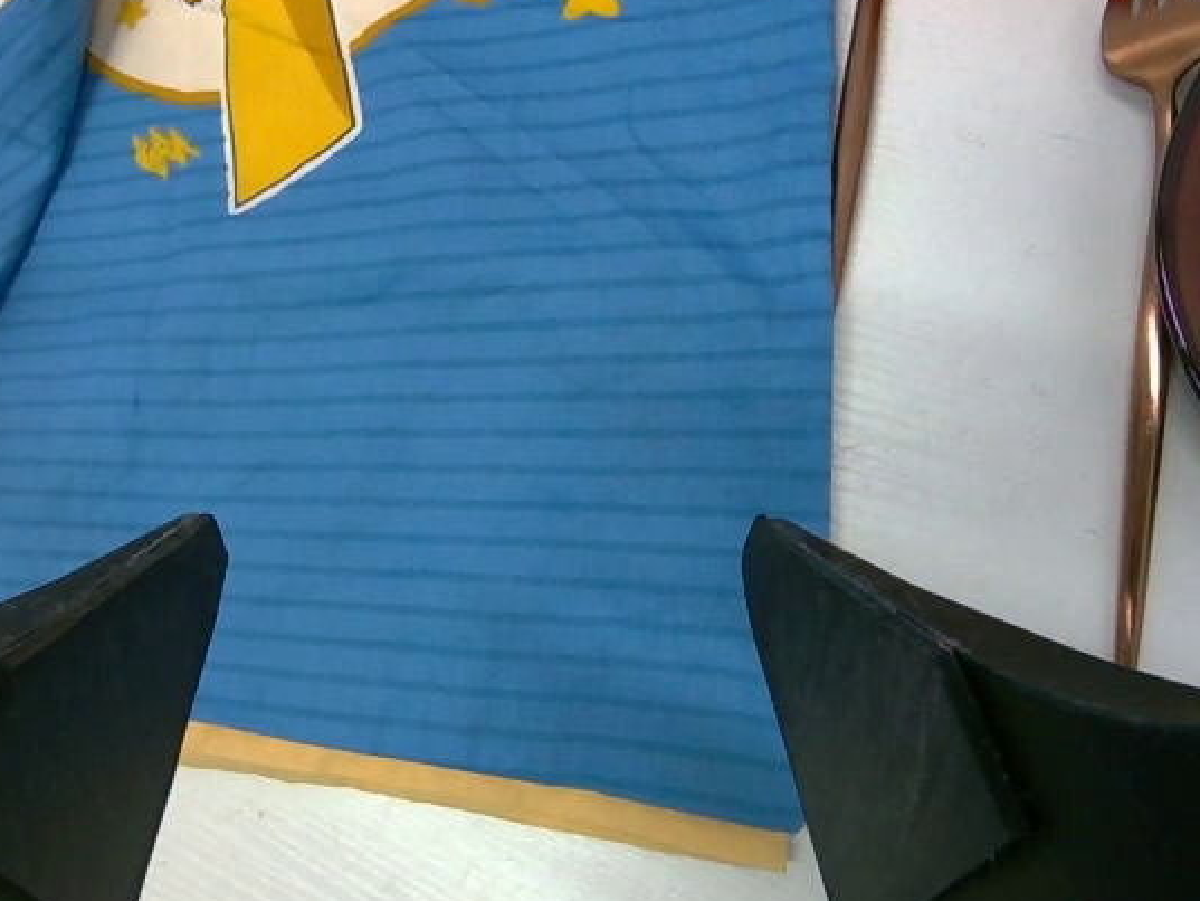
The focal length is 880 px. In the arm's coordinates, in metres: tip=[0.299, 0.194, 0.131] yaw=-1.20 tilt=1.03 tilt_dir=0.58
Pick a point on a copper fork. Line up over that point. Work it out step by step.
Copper fork: pixel (1145, 392)
Where the gripper would land: (621, 535)
Gap right in the image ≈ 0.139 m
Gap up in the image ≈ 0.036 m
Image right, in the arm's axes = (cos(yaw), sin(yaw)) = (cos(-1.20), sin(-1.20)) = (0.362, -0.932)
Image up, in the arm's axes = (-sin(yaw), cos(yaw)) = (0.932, 0.362)
Move = gap right · image right + gap up · image up = 0.139 · (0.362, -0.932) + 0.036 · (0.932, 0.362) = (0.084, -0.117) m
Target = tip + move = (0.299, 0.194) + (0.084, -0.117) = (0.383, 0.077) m
Distance to move = √(0.084² + (-0.117)²) = 0.144 m
Lined up already (within 0.02 m)? 0.144 ≥ 0.02, so no
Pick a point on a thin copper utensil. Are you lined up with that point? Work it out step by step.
Thin copper utensil: pixel (863, 79)
Where the gripper would land: (621, 535)
Gap right in the image ≈ 0.077 m
Gap up in the image ≈ 0.134 m
Image right, in the arm's axes = (cos(yaw), sin(yaw)) = (cos(-1.20), sin(-1.20)) = (0.362, -0.932)
Image up, in the arm's axes = (-sin(yaw), cos(yaw)) = (0.932, 0.362)
Move = gap right · image right + gap up · image up = 0.077 · (0.362, -0.932) + 0.134 · (0.932, 0.362) = (0.153, -0.023) m
Target = tip + move = (0.299, 0.194) + (0.153, -0.023) = (0.452, 0.171) m
Distance to move = √(0.153² + (-0.023)²) = 0.155 m
Lined up (within 0.02 m)? 0.155 ≥ 0.02, so no
